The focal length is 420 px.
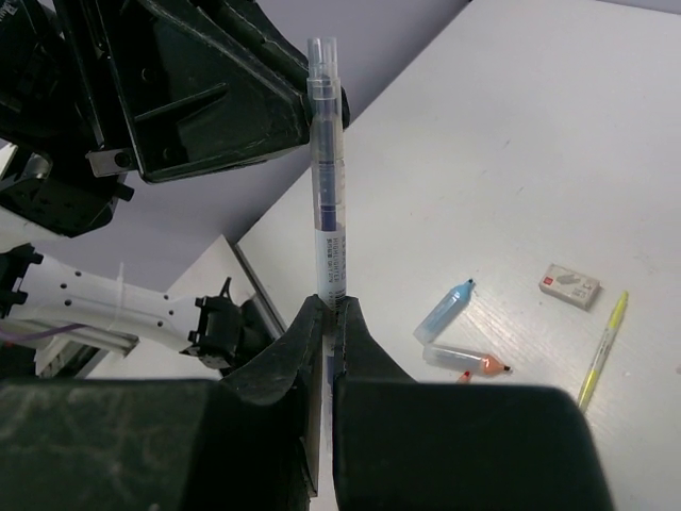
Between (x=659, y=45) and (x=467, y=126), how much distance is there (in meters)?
0.26

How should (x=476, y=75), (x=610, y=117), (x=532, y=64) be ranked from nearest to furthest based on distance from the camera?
(x=610, y=117) → (x=532, y=64) → (x=476, y=75)

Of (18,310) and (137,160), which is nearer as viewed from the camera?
(137,160)

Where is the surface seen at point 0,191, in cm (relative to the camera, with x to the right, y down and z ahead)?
(-22.4, -3.9, 26.5)

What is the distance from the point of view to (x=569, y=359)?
0.44 meters

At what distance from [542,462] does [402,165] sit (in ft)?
2.25

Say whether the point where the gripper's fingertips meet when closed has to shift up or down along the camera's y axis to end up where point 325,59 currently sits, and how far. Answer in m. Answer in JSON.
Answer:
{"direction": "up", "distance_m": 0.073}

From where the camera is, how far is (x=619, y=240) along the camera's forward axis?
467 millimetres

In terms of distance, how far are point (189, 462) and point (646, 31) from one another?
752 mm

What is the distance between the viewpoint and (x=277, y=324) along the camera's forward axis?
68.4 cm

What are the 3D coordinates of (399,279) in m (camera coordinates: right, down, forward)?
(0.071, 0.038, 0.596)

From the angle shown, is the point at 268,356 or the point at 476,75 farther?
the point at 476,75

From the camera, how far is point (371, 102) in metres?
0.82

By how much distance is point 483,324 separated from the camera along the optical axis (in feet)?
1.66

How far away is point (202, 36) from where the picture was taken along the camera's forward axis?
0.441 feet

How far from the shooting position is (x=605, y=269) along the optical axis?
46.1cm

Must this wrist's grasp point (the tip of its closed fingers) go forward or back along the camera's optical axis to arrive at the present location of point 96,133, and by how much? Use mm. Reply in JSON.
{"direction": "forward", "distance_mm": 19}

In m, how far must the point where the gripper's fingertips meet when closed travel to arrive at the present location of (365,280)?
0.48

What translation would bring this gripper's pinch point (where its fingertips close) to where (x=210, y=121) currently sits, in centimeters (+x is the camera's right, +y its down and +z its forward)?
(-4.4, -6.6, 0.0)

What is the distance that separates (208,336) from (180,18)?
46.2cm

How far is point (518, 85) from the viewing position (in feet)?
2.11

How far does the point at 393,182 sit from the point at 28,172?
0.51 meters

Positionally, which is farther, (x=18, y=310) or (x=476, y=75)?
(x=476, y=75)

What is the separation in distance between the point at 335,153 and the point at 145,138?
8.3cm

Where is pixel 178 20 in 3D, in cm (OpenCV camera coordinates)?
(-5.7, -7.7, 13.7)

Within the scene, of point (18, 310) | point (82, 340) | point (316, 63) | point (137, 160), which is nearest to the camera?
point (316, 63)

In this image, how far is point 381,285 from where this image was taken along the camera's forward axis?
1.996ft
